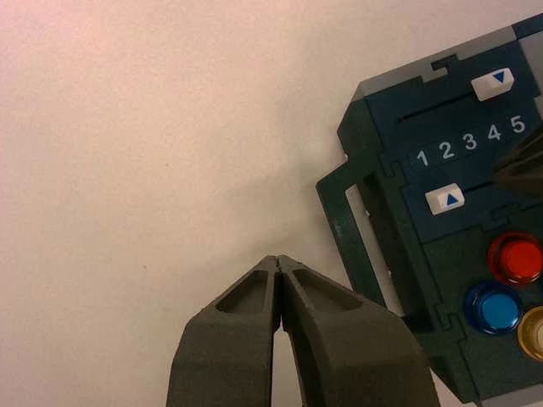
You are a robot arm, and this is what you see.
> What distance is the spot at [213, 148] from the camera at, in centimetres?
Roughly 32.7 centimetres.
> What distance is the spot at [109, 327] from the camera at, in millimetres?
Somewhere near 324 millimetres.
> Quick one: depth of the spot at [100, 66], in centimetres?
33.7 centimetres from the camera.
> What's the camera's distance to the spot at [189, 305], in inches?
Roughly 12.7 inches.
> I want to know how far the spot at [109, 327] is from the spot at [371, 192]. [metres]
Straight line: 0.256 metres.
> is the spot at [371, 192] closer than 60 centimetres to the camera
Yes
